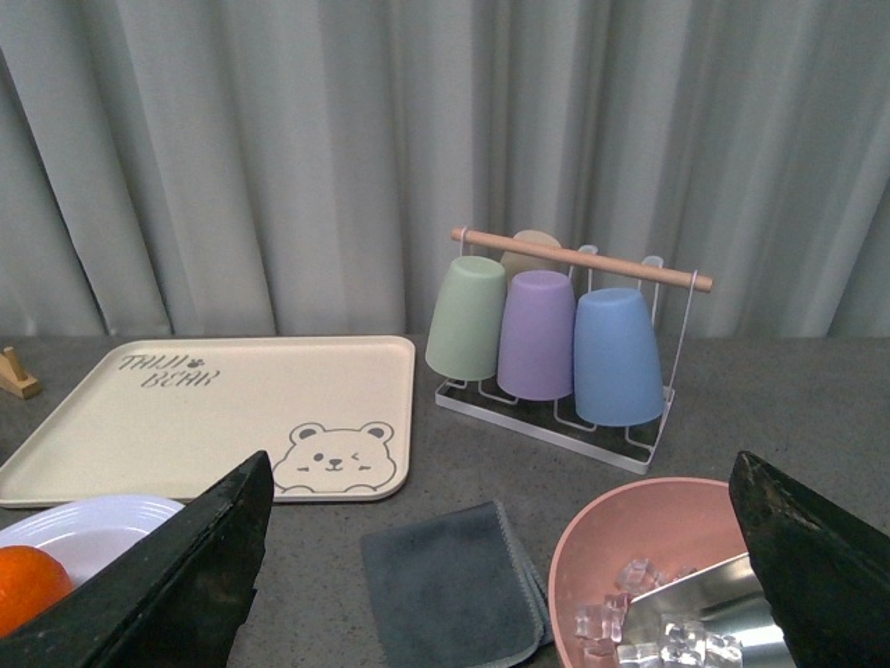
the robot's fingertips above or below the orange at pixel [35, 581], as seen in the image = above
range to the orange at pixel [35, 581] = 35.6 centimeters
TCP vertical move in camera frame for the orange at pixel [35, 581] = down
